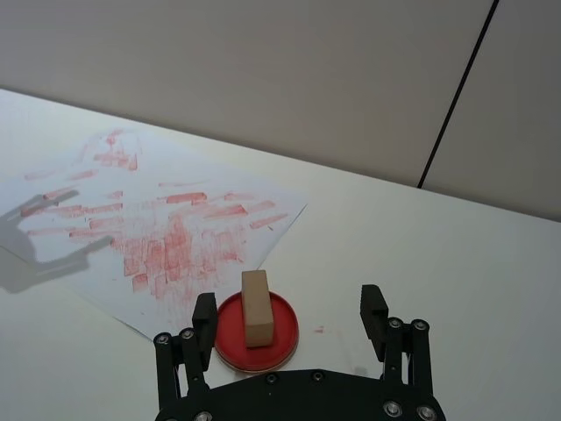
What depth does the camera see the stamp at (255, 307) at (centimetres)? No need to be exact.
23 centimetres
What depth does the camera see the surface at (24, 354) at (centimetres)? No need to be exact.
24 centimetres
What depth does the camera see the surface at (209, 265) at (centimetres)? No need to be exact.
31 centimetres
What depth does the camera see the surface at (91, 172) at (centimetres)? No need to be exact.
40 centimetres
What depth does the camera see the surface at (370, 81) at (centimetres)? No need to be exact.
37 centimetres
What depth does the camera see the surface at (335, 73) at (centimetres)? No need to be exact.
38 centimetres
